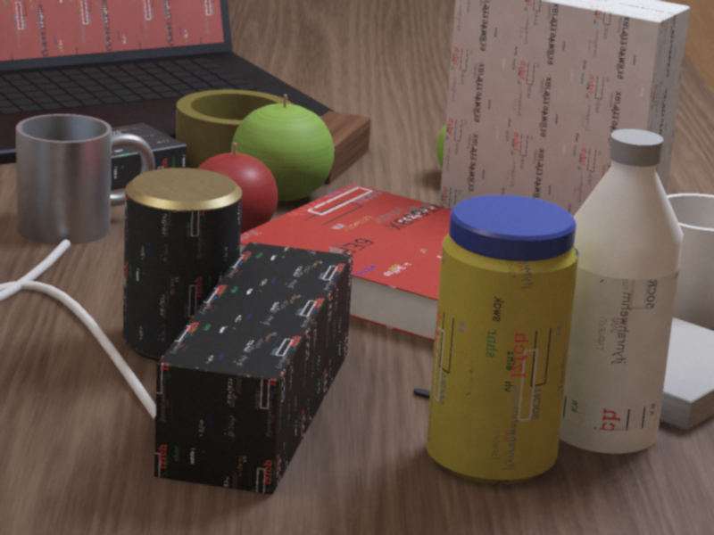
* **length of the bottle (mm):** 193
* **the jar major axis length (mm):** 165
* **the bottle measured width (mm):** 59
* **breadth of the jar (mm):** 76
